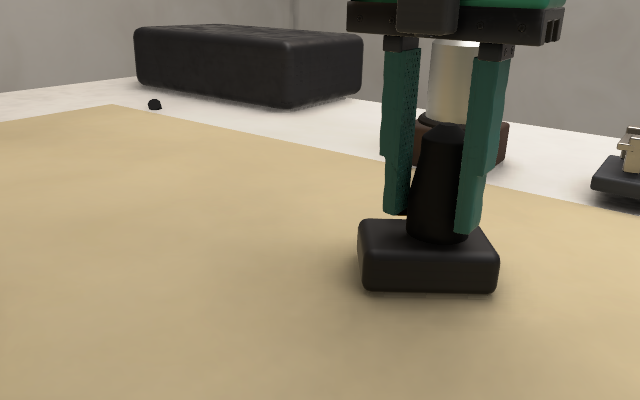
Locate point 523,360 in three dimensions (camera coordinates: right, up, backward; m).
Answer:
(0.124, -0.098, -0.335)

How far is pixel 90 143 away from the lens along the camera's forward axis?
0.766 m

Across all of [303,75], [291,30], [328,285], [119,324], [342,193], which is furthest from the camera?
[291,30]

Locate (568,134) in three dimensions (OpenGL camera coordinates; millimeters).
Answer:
(418, 110, -928)

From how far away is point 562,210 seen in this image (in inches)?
22.56

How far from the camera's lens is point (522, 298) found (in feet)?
1.324

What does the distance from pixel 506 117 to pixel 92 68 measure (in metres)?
2.342

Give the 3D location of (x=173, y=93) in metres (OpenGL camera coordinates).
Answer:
(-0.315, 0.229, -1.186)

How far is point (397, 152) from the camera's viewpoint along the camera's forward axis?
0.393 meters

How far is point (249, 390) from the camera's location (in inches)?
11.94

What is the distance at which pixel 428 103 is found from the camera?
719 millimetres

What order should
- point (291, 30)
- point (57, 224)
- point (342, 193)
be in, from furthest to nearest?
point (291, 30) > point (342, 193) > point (57, 224)

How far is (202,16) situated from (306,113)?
2.554 m

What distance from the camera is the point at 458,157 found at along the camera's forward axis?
38.7cm

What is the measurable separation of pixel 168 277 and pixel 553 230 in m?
0.354

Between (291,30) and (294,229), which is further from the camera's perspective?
(291,30)

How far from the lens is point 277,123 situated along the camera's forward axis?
94.6 cm

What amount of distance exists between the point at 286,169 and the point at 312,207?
0.425ft

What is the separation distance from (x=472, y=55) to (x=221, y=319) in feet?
1.514

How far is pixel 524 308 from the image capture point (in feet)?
1.282

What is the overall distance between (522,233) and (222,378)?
0.325 m

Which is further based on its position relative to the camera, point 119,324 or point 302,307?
point 302,307

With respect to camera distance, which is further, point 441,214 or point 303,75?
point 303,75
